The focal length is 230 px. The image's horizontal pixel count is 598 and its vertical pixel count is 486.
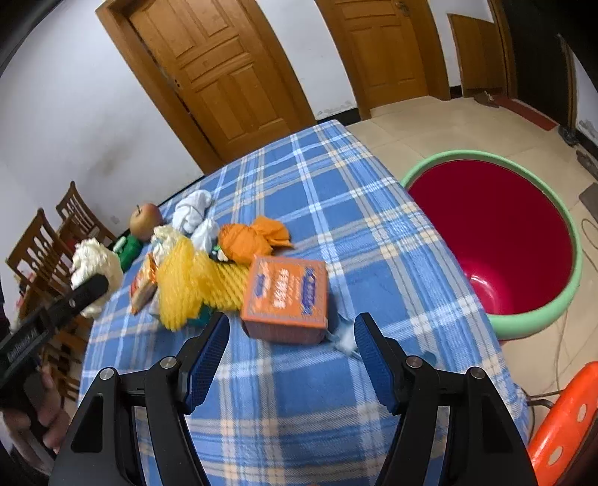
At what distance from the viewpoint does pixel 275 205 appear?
276 millimetres

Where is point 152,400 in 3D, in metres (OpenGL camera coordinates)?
(-0.043, -0.044, -0.051)

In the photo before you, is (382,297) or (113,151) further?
(113,151)

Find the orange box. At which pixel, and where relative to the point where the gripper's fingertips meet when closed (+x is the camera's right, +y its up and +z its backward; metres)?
(286, 295), offset (-0.006, 0.012, -0.013)

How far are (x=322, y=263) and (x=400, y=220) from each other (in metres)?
0.090

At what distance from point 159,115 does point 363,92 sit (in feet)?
5.076

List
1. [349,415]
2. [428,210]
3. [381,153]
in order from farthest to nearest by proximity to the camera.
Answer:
[381,153] → [428,210] → [349,415]

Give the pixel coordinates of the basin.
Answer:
(538,318)

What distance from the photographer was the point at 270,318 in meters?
0.134

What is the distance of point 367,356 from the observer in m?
0.089

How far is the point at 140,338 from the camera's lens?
0.754 feet

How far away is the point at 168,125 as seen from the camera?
1339 millimetres

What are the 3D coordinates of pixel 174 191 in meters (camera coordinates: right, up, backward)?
(-1.050, 0.561, -1.785)

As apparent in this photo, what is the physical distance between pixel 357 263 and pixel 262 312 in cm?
8.9

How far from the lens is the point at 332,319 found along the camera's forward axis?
0.161m

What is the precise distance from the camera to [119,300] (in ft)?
1.017

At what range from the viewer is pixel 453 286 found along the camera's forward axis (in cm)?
13.6

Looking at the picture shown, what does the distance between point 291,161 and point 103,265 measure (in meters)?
0.289

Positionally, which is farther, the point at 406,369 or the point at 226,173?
the point at 226,173
